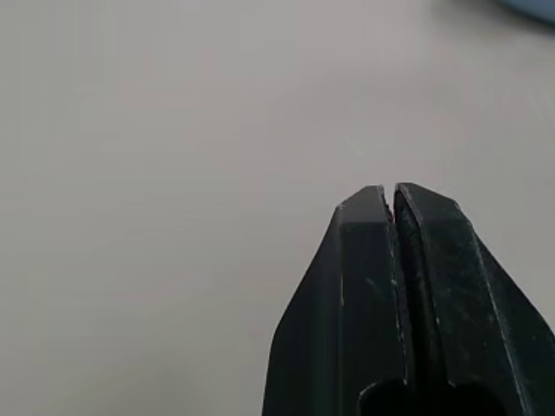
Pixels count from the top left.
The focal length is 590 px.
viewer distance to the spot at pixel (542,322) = 66 millimeters
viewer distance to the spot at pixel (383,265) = 71 millimeters
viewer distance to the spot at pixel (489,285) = 68 millimeters
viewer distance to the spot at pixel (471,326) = 63 millimeters
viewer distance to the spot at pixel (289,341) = 67 millimeters
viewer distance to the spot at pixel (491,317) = 64 millimeters
